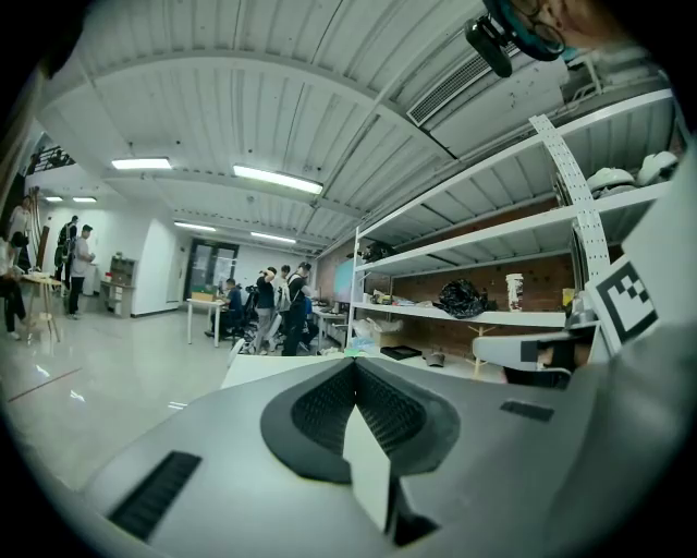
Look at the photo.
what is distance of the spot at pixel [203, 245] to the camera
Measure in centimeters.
399.4 centimeters

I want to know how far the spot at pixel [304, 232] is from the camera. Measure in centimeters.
441.1 centimeters

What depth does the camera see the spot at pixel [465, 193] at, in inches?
37.6 inches

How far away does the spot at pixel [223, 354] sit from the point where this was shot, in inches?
76.0 inches

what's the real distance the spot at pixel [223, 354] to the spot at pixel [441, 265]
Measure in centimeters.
301.5 centimeters

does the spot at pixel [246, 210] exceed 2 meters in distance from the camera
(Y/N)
Y

